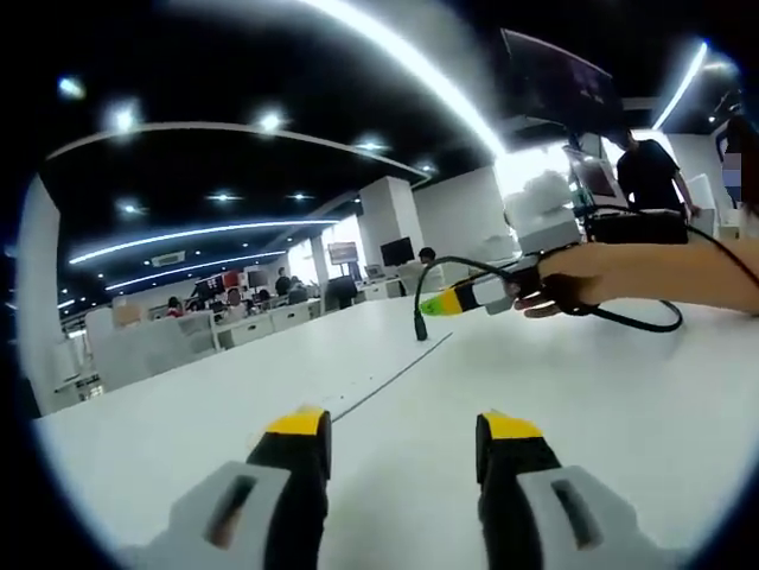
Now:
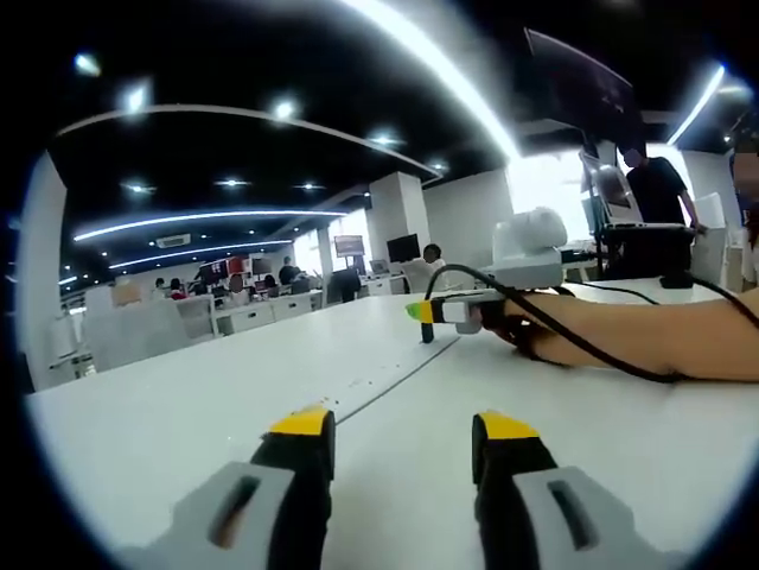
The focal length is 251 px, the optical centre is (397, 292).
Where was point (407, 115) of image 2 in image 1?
[392, 120]
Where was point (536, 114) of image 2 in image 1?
[518, 111]
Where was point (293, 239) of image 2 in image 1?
[287, 249]
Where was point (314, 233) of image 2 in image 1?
[308, 242]
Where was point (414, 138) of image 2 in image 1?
[400, 142]
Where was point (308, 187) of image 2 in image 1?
[299, 197]
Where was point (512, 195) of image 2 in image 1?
[501, 191]
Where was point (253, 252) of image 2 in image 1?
[247, 265]
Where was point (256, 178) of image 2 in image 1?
[247, 191]
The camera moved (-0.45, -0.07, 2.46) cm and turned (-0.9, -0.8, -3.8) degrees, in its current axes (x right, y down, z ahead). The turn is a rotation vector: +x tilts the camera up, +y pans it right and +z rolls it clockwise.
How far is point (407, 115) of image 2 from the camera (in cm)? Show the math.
Match in image 1: (392, 120)
Lens distortion: too large to triangulate
Depth ≈ 276.4 cm
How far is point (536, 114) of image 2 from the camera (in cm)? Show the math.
Match in image 1: (518, 111)
Lens distortion: too large to triangulate
Depth ≈ 247.5 cm
